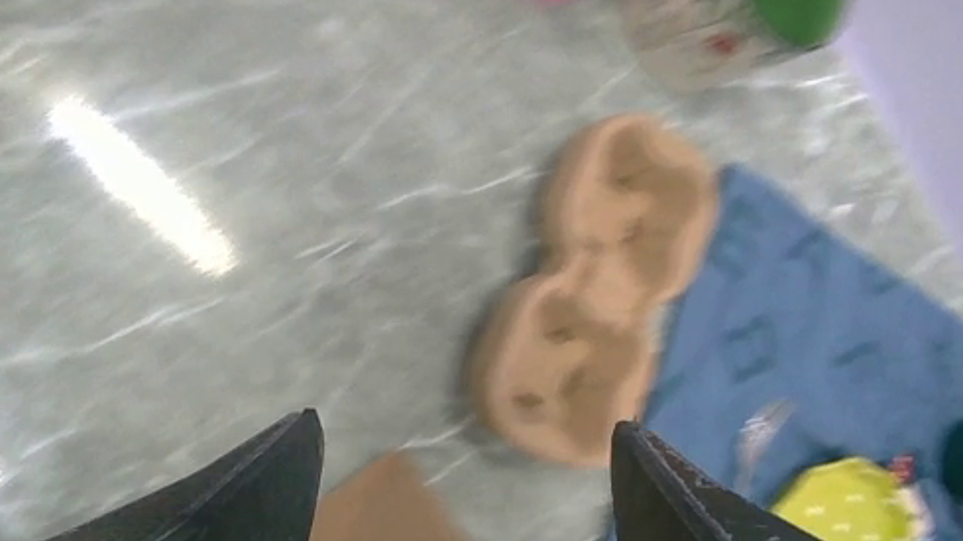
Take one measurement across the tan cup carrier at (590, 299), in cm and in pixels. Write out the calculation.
True size ≈ 21.8 cm
Endpoints: (520, 451), (670, 128)
Size in pixels = √((670 − 520)² + (451 − 128)²) = 356 px
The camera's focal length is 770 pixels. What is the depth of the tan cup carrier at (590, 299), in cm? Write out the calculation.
Depth = focal length × true size / size in pixels = 770 × 21.8 / 356 = 47.2 cm
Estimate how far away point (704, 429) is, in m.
0.576
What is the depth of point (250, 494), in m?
0.108
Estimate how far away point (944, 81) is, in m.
0.613
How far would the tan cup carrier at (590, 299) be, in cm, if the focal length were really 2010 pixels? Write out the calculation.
Depth = focal length × true size / size in pixels = 2010 × 21.8 / 356 = 123.1 cm
